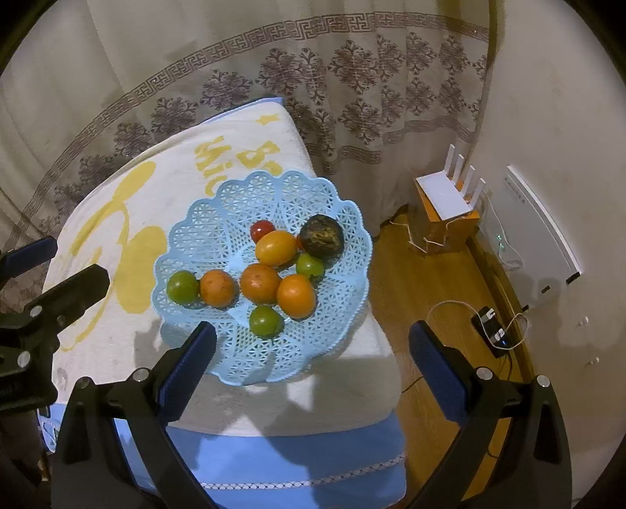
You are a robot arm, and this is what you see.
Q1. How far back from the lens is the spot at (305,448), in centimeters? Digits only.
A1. 16.4

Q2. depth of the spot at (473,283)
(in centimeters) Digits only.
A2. 85.7

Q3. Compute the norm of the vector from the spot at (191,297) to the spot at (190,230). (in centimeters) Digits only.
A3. 8.2

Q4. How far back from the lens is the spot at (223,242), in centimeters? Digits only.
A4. 27.0

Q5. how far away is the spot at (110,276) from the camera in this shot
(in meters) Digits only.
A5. 0.318

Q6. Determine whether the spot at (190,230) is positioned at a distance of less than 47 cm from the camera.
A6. yes

